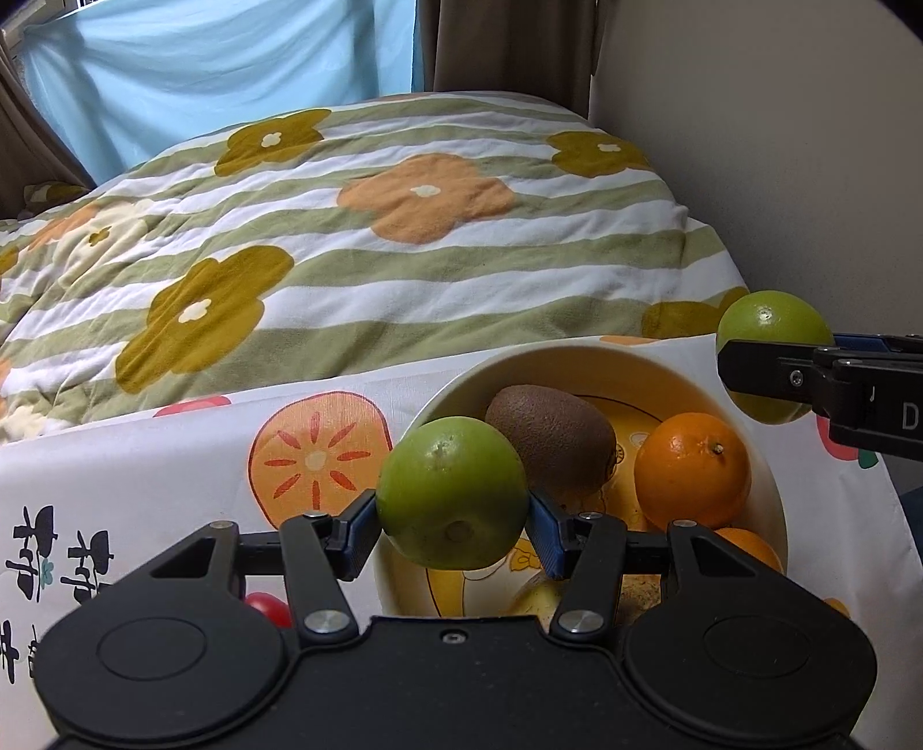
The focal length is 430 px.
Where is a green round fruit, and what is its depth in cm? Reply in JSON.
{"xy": [453, 494], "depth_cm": 11.8}
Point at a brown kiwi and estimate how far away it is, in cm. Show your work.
Position in the image: (551, 439)
Opposite edges: (524, 385), (594, 492)
Size in the image = sqrt((594 - 524)^2 + (492 - 385)^2) = 128 px
Real size ≈ 6.0 cm
Depth = focal length * real size / size in the image = 430 * 6.0 / 128 = 20.2 cm
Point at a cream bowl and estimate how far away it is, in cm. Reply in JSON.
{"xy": [577, 353], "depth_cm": 21.9}
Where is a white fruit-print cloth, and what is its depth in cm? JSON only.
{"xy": [145, 479], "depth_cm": 20.9}
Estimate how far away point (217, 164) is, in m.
0.769
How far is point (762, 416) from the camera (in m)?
0.132
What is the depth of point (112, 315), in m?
0.538
